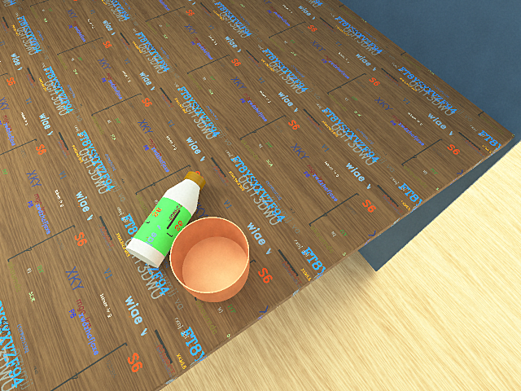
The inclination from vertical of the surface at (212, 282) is 90 degrees.
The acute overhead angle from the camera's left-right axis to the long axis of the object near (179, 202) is 64 degrees.
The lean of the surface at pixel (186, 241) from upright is 2 degrees.
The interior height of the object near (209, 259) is 2.3 inches.
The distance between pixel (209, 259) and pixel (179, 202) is 3.5 inches.
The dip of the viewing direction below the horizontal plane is 61 degrees.
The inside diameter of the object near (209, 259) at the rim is 3.6 inches.
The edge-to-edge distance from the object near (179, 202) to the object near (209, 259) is 0.6 inches.
